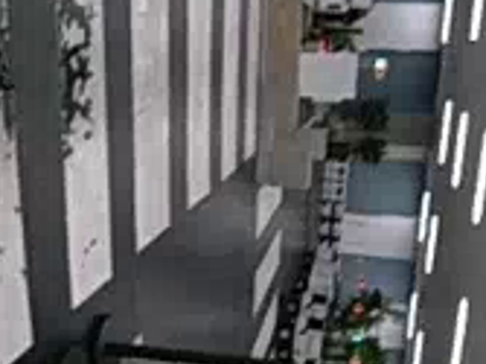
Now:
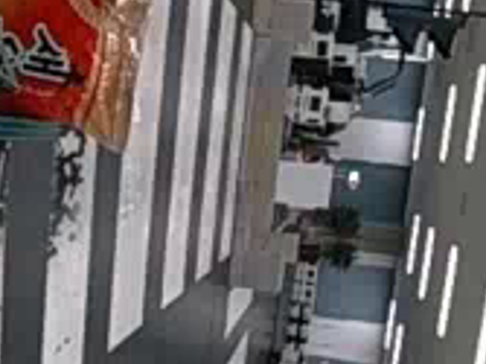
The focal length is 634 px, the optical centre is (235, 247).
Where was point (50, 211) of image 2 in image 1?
[61, 107]
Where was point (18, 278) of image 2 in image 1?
[35, 179]
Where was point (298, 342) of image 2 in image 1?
[331, 240]
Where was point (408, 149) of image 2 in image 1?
[437, 33]
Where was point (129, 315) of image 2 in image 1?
[155, 217]
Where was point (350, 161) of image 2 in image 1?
[376, 50]
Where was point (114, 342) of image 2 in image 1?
[143, 243]
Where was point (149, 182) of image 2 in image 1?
[164, 78]
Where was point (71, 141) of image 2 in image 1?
[74, 31]
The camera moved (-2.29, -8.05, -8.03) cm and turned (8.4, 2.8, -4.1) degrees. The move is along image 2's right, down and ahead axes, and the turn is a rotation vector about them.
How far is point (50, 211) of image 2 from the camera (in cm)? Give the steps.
Match in image 1: (61, 107)
Lens distortion: small
Corrected for the turn = (61, 107) rotated by (-8.4, -2.8, 4.1) degrees = (39, 188)
Parallax in y = 188 - 211 = -23 px
Pixels from centre = 188 - 247 = -59 px
Depth = (focal length * move down - pixels from centre * move ahead) / parallax = (634 * (-8.05) - (-59) * (-8.03)) / (-23) = (-5103.7 - 473.77) / (-23) = -5577.47 / (-23) = 242.5 cm
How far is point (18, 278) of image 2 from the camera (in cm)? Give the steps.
Match in image 1: (35, 179)
Lens distortion: small
Corrected for the turn = (35, 179) rotated by (-8.4, -2.8, 4.1) degrees = (4, 256)
Parallax in y = 256 - 278 = -22 px
Pixels from centre = 256 - 247 = 9 px
Depth = (focal length * move down - pixels from centre * move ahead) / parallax = (634 * (-8.05) - 9 * (-8.03)) / (-22) = (-5103.7 - (-72.27)) / (-22) = -5031.43 / (-22) = 228.7 cm
